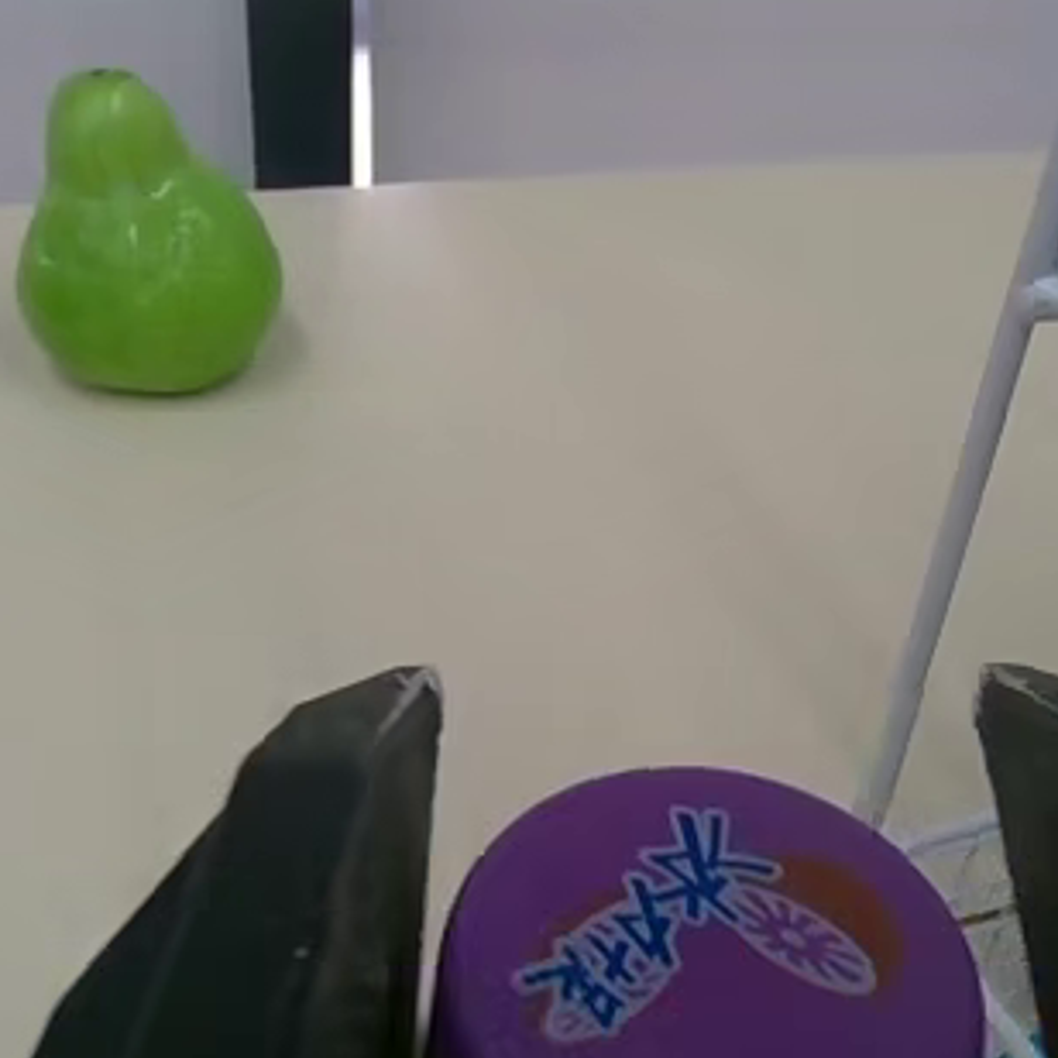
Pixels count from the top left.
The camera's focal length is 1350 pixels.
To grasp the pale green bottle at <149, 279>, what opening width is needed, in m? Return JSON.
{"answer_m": 0.068}
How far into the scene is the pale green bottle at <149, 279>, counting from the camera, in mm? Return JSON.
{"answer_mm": 373}
